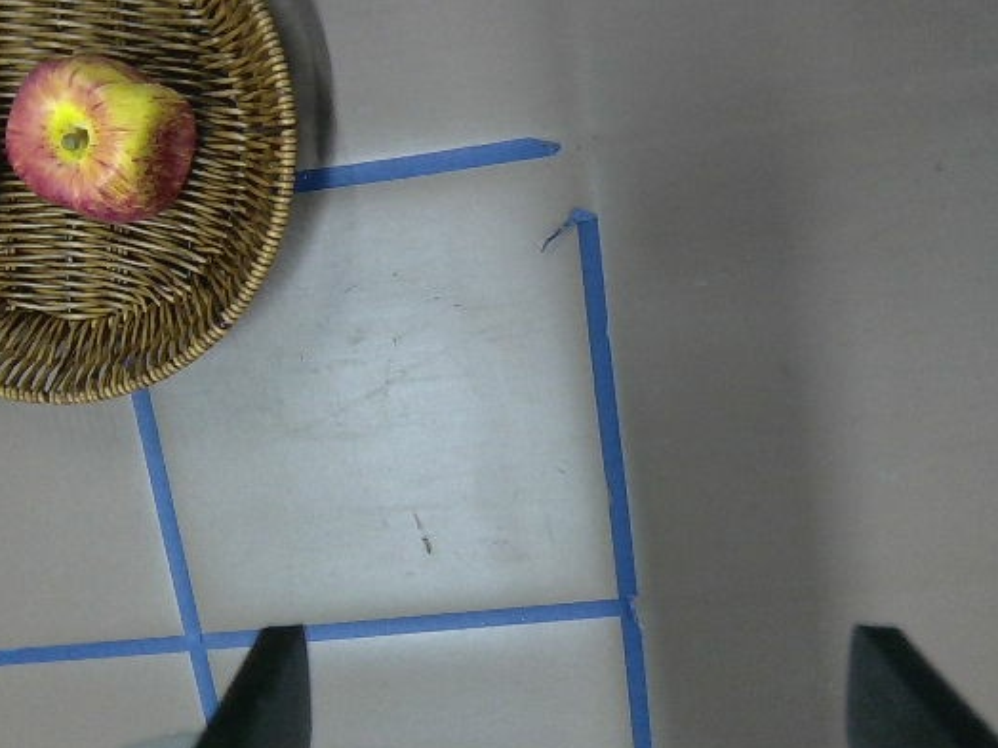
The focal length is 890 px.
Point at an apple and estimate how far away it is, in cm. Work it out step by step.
Pixel: (103, 137)
Edge pixels: (71, 208), (129, 67)
Size in pixels = sqrt((129 - 71)^2 + (208 - 67)^2) = 152 px
Real size ≈ 6.3 cm
Depth = focal length * real size / size in pixels = 890 * 6.3 / 152 = 36.9 cm
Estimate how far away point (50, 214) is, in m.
0.433
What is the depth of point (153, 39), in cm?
41.4
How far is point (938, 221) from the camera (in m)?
0.406
